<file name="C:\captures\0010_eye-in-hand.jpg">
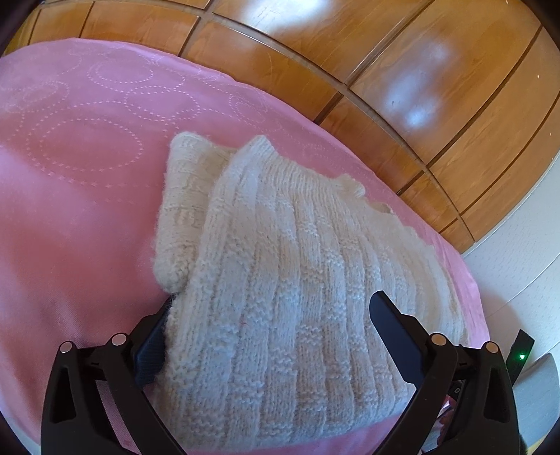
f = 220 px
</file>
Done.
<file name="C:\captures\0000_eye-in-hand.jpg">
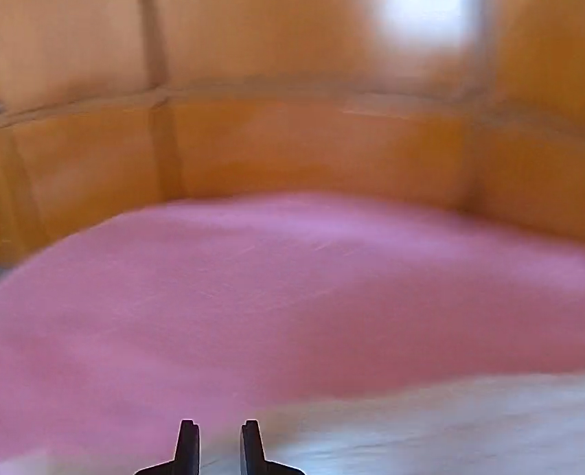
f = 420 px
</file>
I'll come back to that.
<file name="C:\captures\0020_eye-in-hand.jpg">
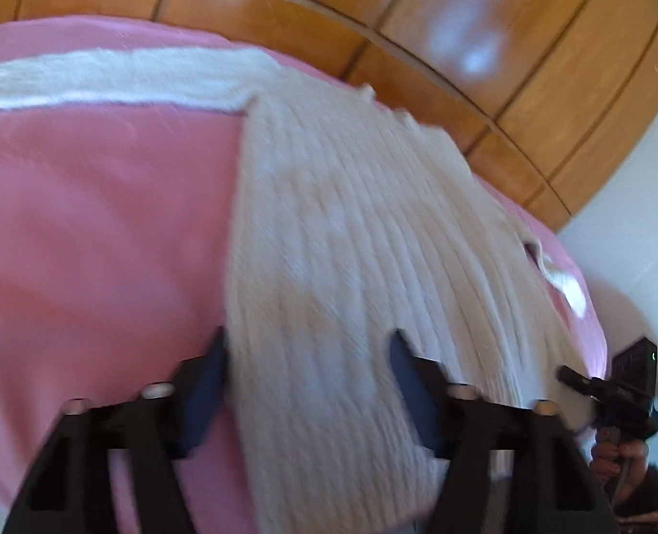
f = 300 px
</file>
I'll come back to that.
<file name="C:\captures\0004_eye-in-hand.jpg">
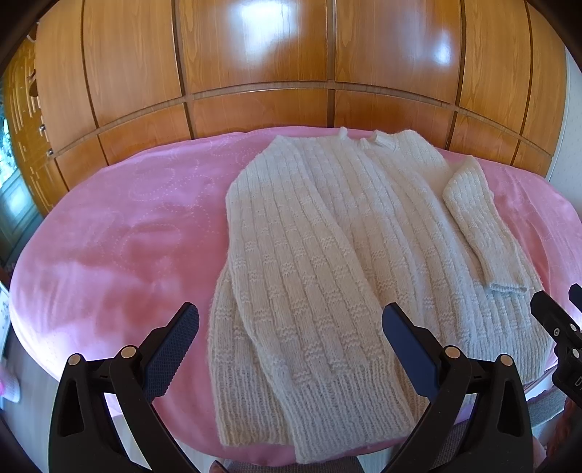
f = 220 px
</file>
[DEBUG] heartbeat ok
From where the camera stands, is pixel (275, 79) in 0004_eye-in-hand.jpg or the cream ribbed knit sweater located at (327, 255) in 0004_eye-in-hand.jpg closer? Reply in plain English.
Checking pixel (275, 79) in 0004_eye-in-hand.jpg against the cream ribbed knit sweater located at (327, 255) in 0004_eye-in-hand.jpg, the one with less depth is the cream ribbed knit sweater located at (327, 255) in 0004_eye-in-hand.jpg.
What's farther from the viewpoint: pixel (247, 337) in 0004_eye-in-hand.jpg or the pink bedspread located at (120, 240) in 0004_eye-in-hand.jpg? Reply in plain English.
Between the pink bedspread located at (120, 240) in 0004_eye-in-hand.jpg and pixel (247, 337) in 0004_eye-in-hand.jpg, the one that lies farther from the camera is the pink bedspread located at (120, 240) in 0004_eye-in-hand.jpg.
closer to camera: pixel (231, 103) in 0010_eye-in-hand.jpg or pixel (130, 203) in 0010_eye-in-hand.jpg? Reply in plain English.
Between pixel (231, 103) in 0010_eye-in-hand.jpg and pixel (130, 203) in 0010_eye-in-hand.jpg, the one more in the foreground is pixel (130, 203) in 0010_eye-in-hand.jpg.
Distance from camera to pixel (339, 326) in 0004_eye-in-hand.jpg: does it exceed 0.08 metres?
yes
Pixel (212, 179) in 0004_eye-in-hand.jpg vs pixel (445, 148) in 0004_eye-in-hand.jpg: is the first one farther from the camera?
no
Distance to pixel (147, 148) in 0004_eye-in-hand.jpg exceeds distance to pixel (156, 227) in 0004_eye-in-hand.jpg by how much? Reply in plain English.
The distance from the camera to pixel (147, 148) in 0004_eye-in-hand.jpg minus the distance to pixel (156, 227) in 0004_eye-in-hand.jpg comes out to 0.27 metres.
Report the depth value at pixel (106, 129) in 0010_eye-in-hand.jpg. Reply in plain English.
Looking through the camera, pixel (106, 129) in 0010_eye-in-hand.jpg is about 0.14 metres away.
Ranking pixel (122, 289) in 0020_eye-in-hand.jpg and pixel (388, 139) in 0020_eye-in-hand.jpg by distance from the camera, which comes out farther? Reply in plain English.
As for pixel (122, 289) in 0020_eye-in-hand.jpg and pixel (388, 139) in 0020_eye-in-hand.jpg, the farther away is pixel (388, 139) in 0020_eye-in-hand.jpg.
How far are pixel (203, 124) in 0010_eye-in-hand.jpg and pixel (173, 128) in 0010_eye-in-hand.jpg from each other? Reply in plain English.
The segment joining pixel (203, 124) in 0010_eye-in-hand.jpg and pixel (173, 128) in 0010_eye-in-hand.jpg has a length of 0.04 metres.
